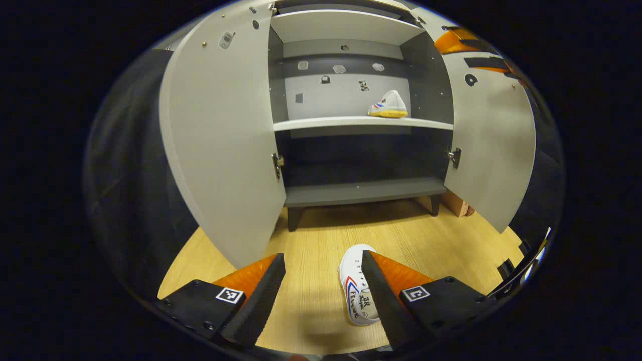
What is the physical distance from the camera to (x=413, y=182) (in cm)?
40.7

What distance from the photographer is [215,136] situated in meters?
0.144

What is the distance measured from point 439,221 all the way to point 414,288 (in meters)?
0.448

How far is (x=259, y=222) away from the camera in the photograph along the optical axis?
0.800 ft

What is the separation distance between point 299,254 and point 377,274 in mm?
289

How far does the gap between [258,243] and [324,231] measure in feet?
0.721

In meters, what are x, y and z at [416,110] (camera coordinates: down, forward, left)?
(-0.310, 0.470, -0.361)

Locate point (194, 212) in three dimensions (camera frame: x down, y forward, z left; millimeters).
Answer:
(35, 120, 125)

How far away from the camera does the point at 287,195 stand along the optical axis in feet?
1.334

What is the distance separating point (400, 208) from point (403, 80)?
57.6 centimetres

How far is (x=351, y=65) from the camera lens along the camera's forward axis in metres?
0.449

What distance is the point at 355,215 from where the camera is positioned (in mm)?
464

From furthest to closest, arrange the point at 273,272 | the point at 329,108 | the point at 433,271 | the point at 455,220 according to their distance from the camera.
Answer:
the point at 329,108, the point at 455,220, the point at 433,271, the point at 273,272

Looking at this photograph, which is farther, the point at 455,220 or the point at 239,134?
the point at 455,220

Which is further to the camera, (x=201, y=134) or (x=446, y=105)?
(x=446, y=105)

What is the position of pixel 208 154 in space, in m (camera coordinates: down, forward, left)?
(-0.033, 0.136, 0.118)

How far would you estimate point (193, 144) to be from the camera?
11.2 centimetres

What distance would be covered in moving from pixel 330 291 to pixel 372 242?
175 millimetres

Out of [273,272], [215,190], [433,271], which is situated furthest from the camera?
[433,271]

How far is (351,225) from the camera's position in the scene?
1.403ft

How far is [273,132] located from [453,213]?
607 millimetres

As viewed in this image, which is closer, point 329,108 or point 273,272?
point 273,272

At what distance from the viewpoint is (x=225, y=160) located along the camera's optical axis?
16.7 cm
